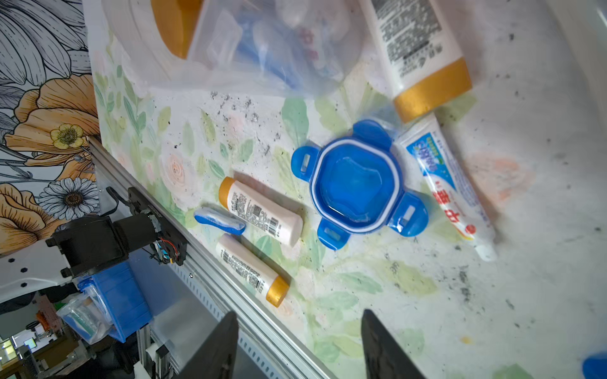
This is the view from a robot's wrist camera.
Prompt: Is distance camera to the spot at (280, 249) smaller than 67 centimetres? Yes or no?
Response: yes

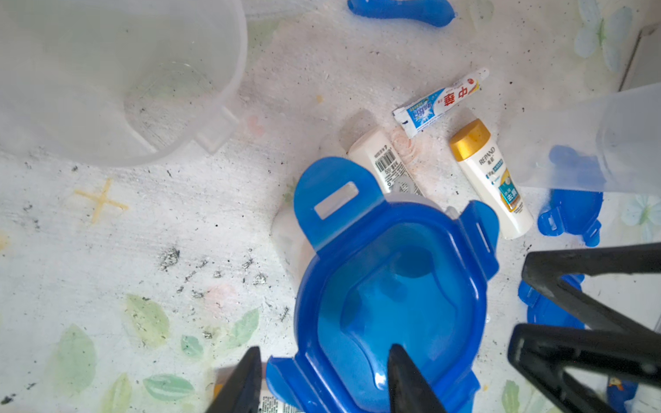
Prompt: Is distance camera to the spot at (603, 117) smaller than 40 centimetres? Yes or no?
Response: yes

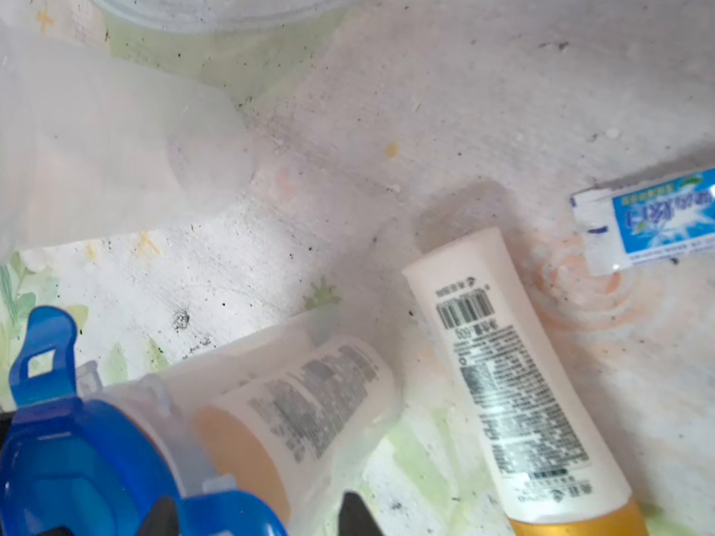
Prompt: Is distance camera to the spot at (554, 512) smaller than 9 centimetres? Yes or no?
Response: no

